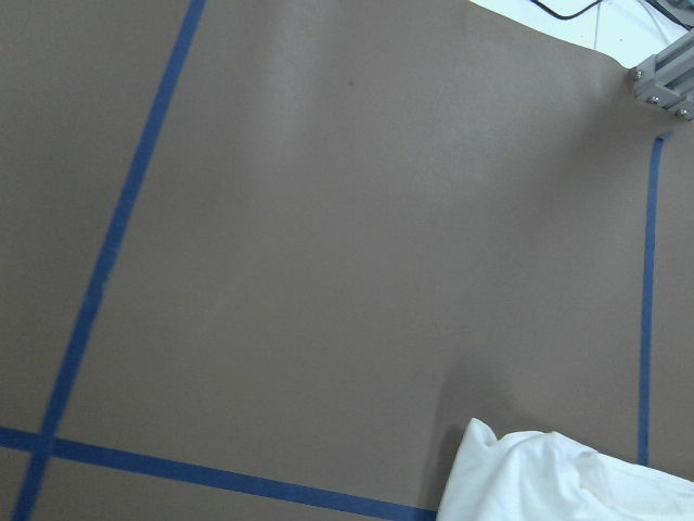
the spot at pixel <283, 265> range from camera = 33cm
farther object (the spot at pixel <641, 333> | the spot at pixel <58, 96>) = the spot at pixel <641, 333>
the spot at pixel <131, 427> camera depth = 29cm
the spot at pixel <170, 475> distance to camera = 29cm
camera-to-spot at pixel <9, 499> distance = 27cm
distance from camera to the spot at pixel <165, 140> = 33cm
